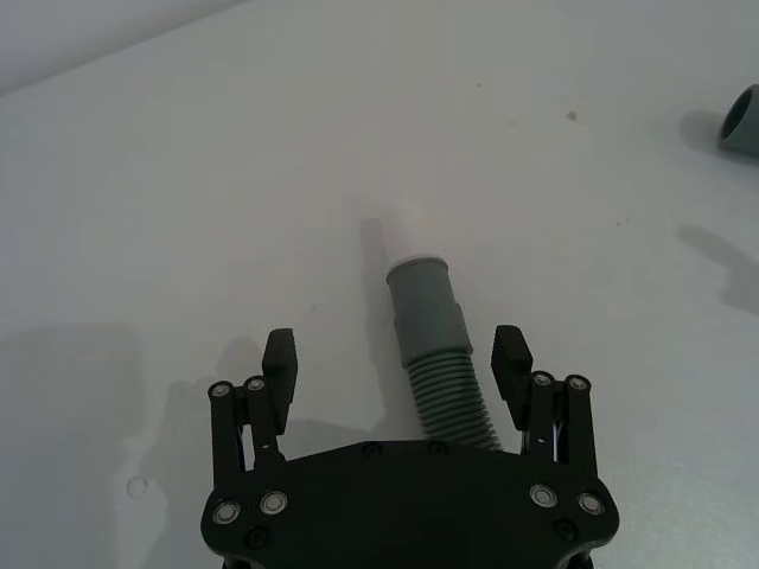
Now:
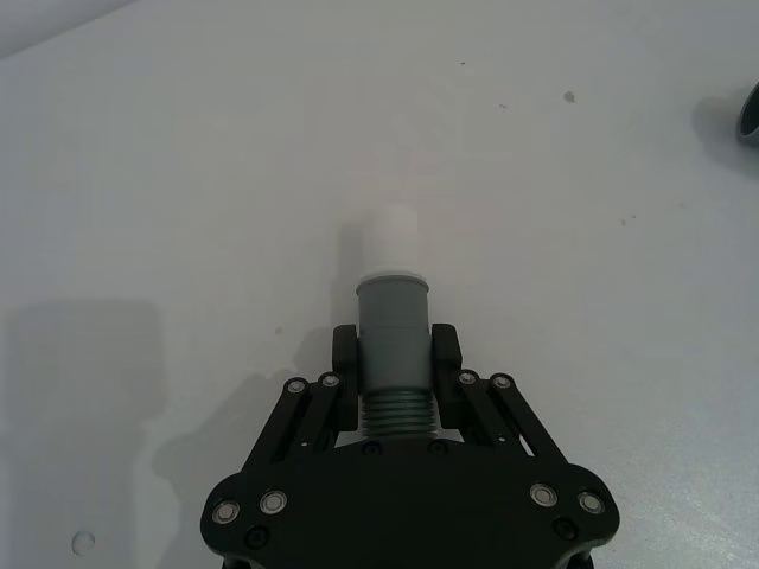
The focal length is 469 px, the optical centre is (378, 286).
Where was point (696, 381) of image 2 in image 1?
[686, 354]
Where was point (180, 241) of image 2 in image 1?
[226, 234]
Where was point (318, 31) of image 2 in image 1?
[347, 55]
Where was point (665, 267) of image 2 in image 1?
[657, 257]
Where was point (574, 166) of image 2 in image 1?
[575, 171]
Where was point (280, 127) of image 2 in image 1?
[314, 137]
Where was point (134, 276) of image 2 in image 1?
[184, 264]
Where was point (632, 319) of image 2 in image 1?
[629, 301]
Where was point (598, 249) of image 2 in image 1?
[597, 241]
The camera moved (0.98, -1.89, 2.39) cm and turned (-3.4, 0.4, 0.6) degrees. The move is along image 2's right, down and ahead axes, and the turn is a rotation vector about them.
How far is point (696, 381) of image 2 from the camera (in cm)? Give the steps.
Same point in image 1: (686, 354)
Lens distortion: small
With the camera's turn undone = (686, 354) rotated by (3.4, -0.4, -0.6) degrees = (680, 322)
Parallax in y = 322 − 381 = -59 px
Pixels from centre = 322 − 286 = 36 px
Depth = (focal length × move down − pixels from centre × move ahead) / parallax = (469 × (-1.89) − 36 × 2.39) / (-59) = (-886.41 − 86.04) / (-59) = -972.45 / (-59) = 16.5 cm
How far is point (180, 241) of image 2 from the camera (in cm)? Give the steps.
Same point in image 1: (226, 234)
Lens distortion: small
With the camera's turn undone = (226, 234) rotated by (3.4, -0.4, -0.6) degrees = (220, 207)
Parallax in x = 220 − 180 = 40 px
Pixels from centre = 220 − 378 = -158 px
Depth = (focal length × move right − pixels from centre × move ahead) / parallax = (469 × 0.98 − (-158) × 2.39) / 40 = (459.62 − (-377.62)) / 40 = 837.24 / 40 = 20.9 cm
